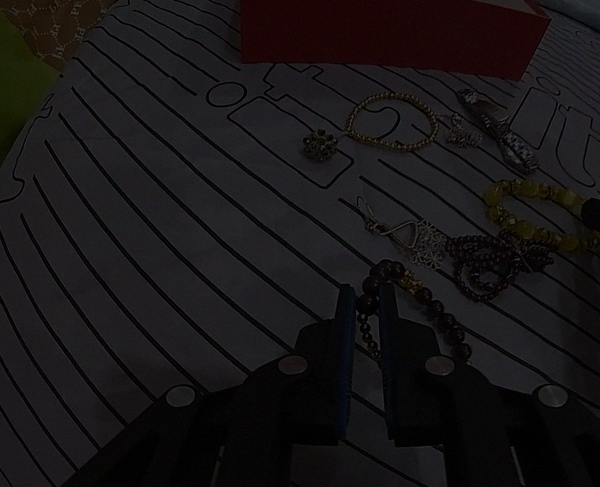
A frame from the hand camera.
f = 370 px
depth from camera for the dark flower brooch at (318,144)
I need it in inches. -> 7.4 inches
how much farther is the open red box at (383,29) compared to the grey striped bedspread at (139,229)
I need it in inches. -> 1.5 inches
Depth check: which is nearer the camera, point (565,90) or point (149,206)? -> point (149,206)
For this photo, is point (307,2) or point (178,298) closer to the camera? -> point (178,298)
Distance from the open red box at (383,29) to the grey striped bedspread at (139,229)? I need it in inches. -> 7.5 inches
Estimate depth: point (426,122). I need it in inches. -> 8.3 inches
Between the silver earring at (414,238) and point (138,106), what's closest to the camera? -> the silver earring at (414,238)
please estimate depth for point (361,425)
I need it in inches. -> 5.3 inches
